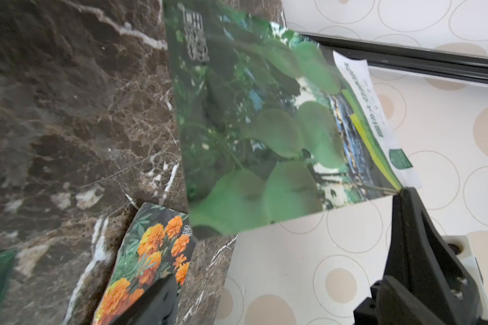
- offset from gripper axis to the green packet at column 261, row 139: Left: 5mm and up: 47mm.
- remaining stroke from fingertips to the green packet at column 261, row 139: 36mm.
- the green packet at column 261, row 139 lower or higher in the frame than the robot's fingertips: Higher.
